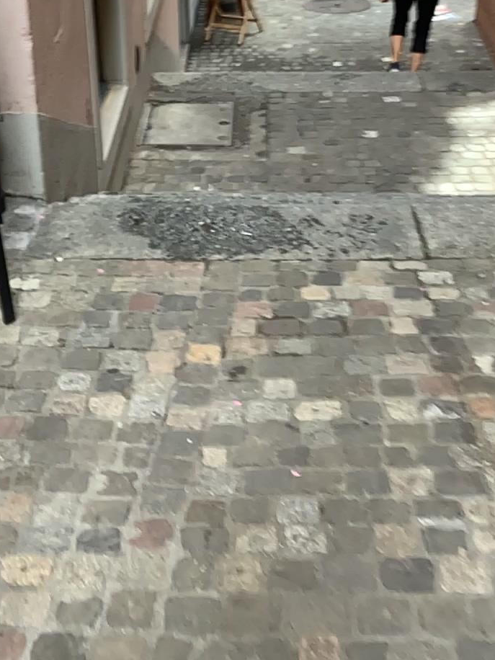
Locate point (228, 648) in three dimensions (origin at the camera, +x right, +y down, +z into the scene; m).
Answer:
(-0.03, 0.54, 2.10)

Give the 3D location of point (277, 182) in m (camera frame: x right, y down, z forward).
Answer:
(0.12, -0.57, 4.51)

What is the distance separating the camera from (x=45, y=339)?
3.08 meters

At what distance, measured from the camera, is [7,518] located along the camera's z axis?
2.41 metres

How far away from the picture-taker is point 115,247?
3.63 meters

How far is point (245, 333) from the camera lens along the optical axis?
10.3 feet

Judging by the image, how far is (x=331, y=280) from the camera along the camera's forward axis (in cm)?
342

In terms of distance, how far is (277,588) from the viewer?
2230mm

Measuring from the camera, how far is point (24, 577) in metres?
2.25

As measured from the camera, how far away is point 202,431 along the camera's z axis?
2.70m

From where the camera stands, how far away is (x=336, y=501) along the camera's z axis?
246 centimetres
